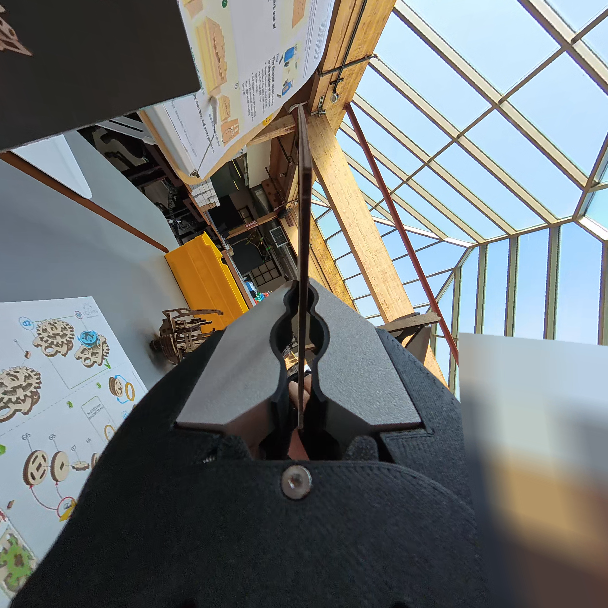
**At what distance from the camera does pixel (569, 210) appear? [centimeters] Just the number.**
440.4

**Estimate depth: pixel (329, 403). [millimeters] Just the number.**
69

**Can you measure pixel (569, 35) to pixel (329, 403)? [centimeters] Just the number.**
489.1

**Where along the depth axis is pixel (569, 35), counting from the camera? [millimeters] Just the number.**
2754

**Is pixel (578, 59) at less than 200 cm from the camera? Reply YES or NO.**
NO

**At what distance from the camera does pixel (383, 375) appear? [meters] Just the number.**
0.077

